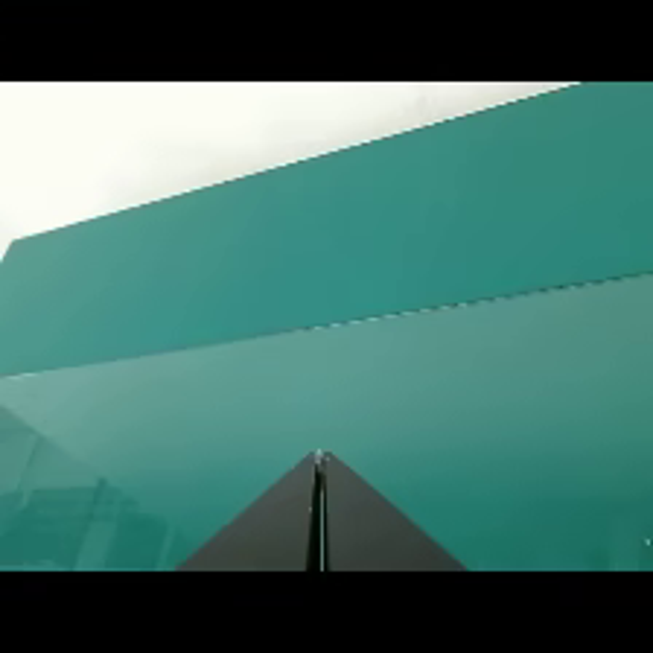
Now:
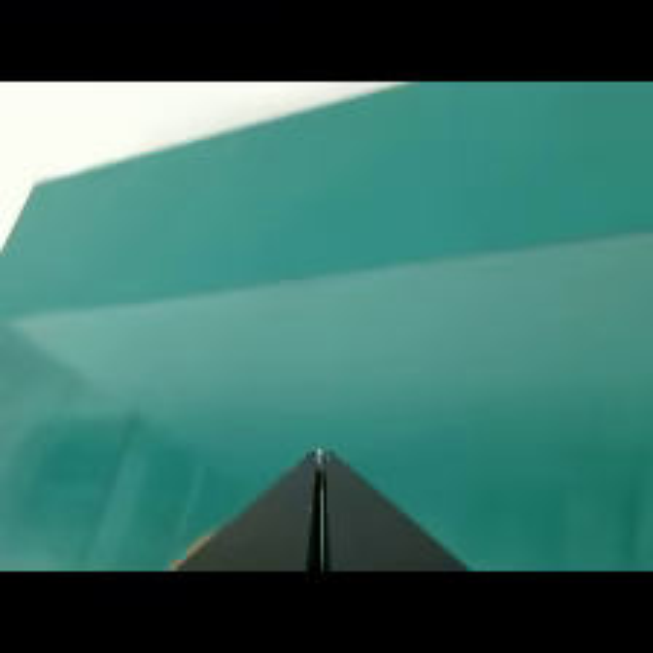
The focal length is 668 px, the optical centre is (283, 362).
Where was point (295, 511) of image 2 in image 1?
on the gripper
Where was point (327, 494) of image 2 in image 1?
on the gripper
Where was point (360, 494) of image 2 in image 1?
on the gripper
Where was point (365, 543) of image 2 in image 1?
on the gripper
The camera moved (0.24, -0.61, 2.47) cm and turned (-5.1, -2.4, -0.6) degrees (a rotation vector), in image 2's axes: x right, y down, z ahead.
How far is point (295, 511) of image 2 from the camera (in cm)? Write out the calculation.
Same point in image 1: it moves with the camera, so can't triangulate
Depth ≈ 12.8 cm
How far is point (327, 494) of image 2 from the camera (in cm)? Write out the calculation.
Same point in image 1: it moves with the camera, so can't triangulate
Depth ≈ 13.9 cm
